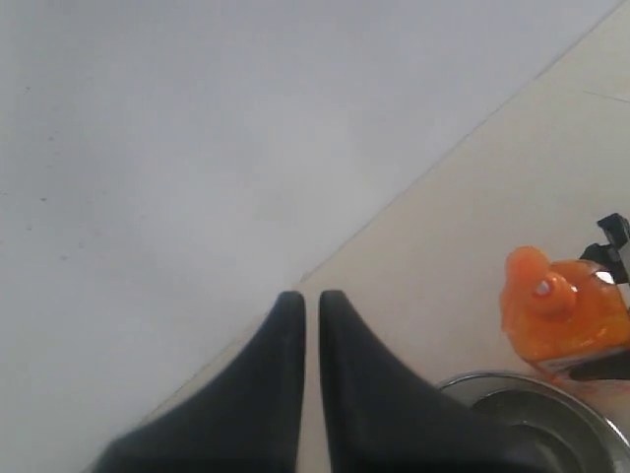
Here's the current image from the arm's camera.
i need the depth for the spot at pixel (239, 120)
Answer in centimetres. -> I'd estimate 52.9 cm.
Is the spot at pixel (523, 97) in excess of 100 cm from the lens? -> No
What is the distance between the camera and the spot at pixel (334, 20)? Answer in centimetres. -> About 55.1 cm from the camera.
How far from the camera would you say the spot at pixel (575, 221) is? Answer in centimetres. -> About 65.0 cm.
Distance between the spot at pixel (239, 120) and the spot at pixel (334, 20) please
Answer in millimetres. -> That's roughly 158 mm.
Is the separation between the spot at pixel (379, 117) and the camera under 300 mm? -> No
